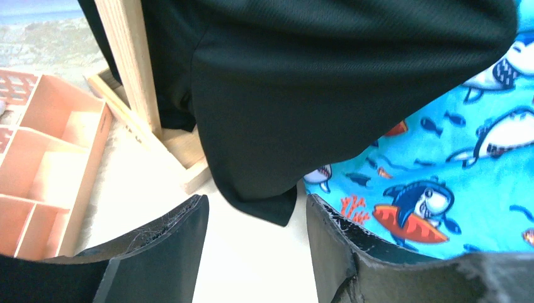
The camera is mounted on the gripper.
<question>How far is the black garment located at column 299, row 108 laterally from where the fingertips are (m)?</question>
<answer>0.029 m to the right</answer>
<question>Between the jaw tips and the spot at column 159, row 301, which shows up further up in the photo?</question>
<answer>the jaw tips</answer>
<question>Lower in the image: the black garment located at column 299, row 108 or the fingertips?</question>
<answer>the fingertips</answer>
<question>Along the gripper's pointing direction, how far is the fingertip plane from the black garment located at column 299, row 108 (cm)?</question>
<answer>7.9 cm</answer>
